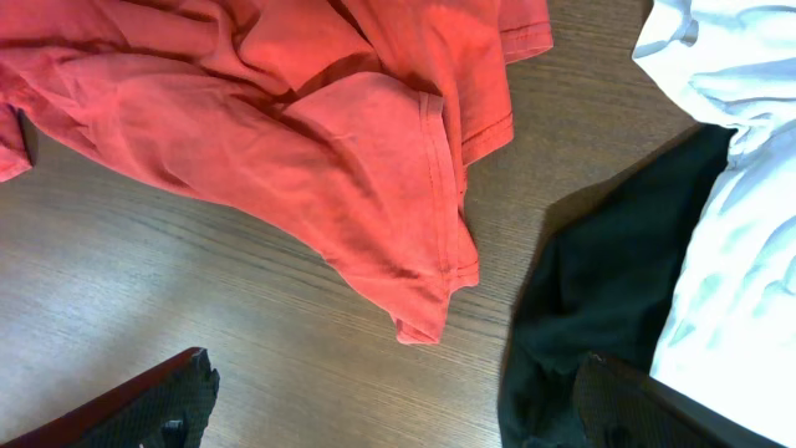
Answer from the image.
Measured sideways from the fingers, the position of the black garment seen at <595, 305> is 123 millimeters right.
The sideways and vertical offset from the gripper's axis to the white garment seen at <714, 51> is 175 millimeters right and 66 millimeters up.
From the end effector fingertips to the red fabric seen at <307, 112> it is 217 millimeters.
The white garment seen at <714, 51> sits 219 millimeters from the camera.
